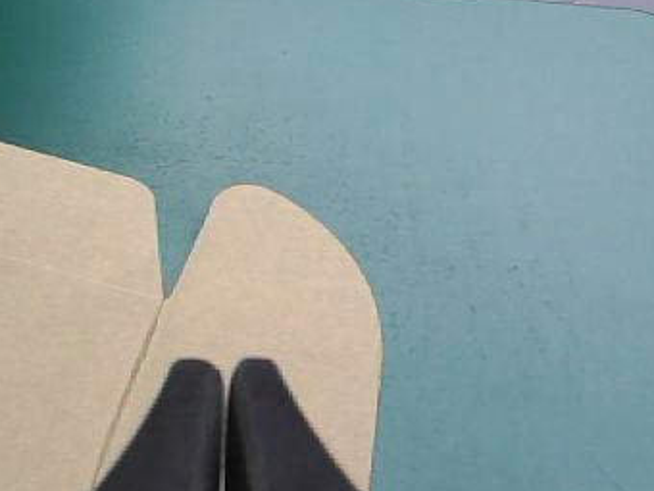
the narrow strip near (274, 282) separation from fingertips: 33.3 centimetres
